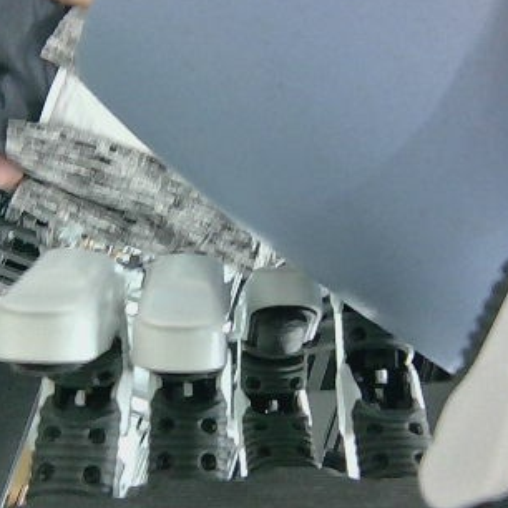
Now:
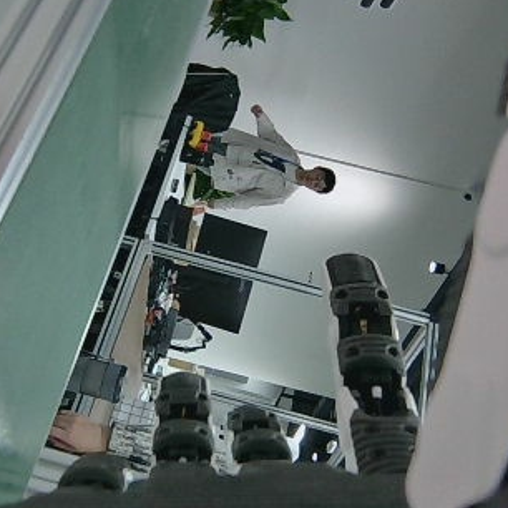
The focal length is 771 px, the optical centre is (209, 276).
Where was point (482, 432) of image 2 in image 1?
on the gripper
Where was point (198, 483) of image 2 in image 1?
on the gripper
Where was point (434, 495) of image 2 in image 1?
on the gripper
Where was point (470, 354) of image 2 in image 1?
on the gripper
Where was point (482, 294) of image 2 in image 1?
on the gripper
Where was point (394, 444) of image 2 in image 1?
on the gripper
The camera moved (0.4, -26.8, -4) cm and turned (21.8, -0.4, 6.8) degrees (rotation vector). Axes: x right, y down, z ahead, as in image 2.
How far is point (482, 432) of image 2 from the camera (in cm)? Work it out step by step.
Match in image 1: it moves with the camera, so can't triangulate
Depth ≈ 7.3 cm
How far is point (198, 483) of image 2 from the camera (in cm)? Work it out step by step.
Match in image 1: it moves with the camera, so can't triangulate
Depth ≈ 9.6 cm
